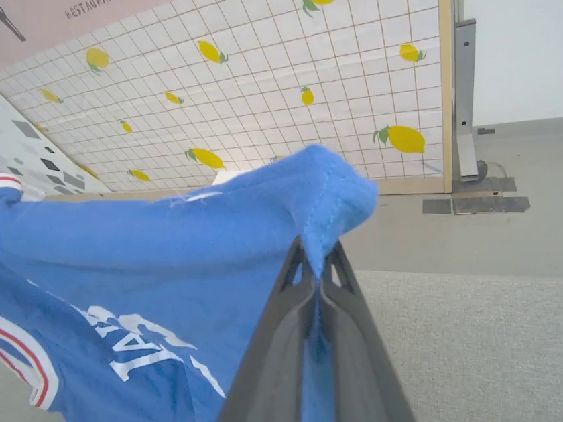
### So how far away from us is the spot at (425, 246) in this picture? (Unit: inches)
roughly 31.5 inches

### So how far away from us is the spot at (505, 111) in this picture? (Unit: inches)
roughly 32.9 inches

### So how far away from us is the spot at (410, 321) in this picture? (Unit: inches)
roughly 14.4 inches

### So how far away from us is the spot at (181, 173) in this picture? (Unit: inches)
roughly 45.6 inches

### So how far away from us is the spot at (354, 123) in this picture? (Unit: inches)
roughly 30.8 inches

